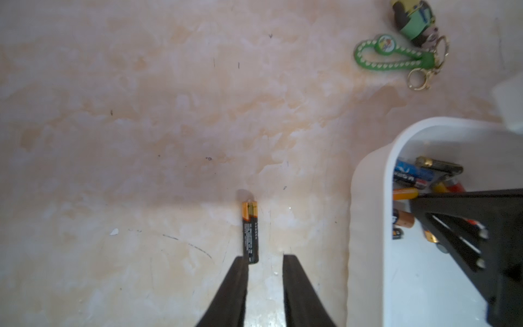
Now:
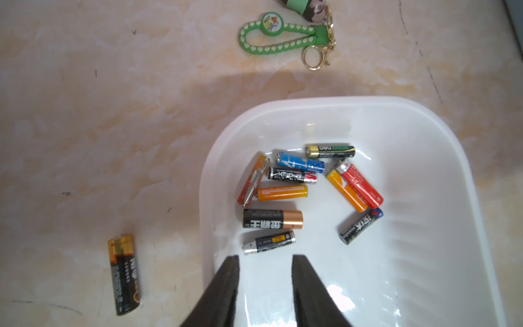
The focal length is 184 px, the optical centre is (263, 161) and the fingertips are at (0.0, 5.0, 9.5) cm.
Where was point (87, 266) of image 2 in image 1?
[218, 220]
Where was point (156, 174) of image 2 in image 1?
[277, 156]
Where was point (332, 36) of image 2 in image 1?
[441, 63]
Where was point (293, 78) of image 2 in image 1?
[396, 94]
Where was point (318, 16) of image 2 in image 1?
[428, 43]
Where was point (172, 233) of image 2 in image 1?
[284, 207]
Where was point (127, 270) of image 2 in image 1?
[256, 229]
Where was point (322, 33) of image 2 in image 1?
[428, 59]
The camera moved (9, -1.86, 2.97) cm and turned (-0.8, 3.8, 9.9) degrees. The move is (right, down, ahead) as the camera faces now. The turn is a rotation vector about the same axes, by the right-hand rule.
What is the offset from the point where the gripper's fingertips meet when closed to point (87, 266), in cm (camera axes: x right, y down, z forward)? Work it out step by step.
Match in image 1: (218, 220)
Lens distortion: small
Corrected for the turn = (218, 220) rotated by (0.8, -3.8, -9.9) degrees = (216, 226)
Shift in x = 216 − 87 = 129 px
Pixels from centre = 216 − 263 = -47 px
Depth = (focal length × move right − pixels from centre × move ahead) ÷ shift = (184 × 9 − (-47) × 2.97) ÷ 129 = (1656 − (-139.59)) ÷ 129 = 1795.59 ÷ 129 = 13.9 cm
Right of the camera ≈ -13.4 cm
Down from the camera ≈ 7.4 cm
Offset = (right, down, depth) − fingertips = (-13.4, 7.4, 13.9) − (0.0, 5.0, 9.5) = (-13.4, 2.4, 4.4) cm
Between the fingers? no
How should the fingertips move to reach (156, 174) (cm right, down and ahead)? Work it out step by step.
Match in image 1: (277, 156)
Lens distortion: small
Corrected for the turn = (277, 156) rotated by (0.8, -3.8, -9.9) degrees = (264, 152)
Shift in x = 264 − 156 = 108 px
Pixels from centre = 264 − 263 = 1 px
Depth = (focal length × move right − pixels from centre × move ahead) ÷ shift = (184 × 9 − 1 × 2.97) ÷ 108 = (1656 − 2.97) ÷ 108 = 1653.03 ÷ 108 = 15.3 cm
Right of the camera = (x − centre x) × depth ÷ focal length = (156 − 263) × 15.3 ÷ 184 = -8.9 cm
Down from the camera = (y − centre y) × depth ÷ focal length = (174 − 161) × 15.3 ÷ 184 = 1.1 cm
Offset = (right, down, depth) − fingertips = (-8.9, 1.1, 15.3) − (0.0, 5.0, 9.5) = (-8.9, -3.9, 5.8) cm
Between the fingers? no
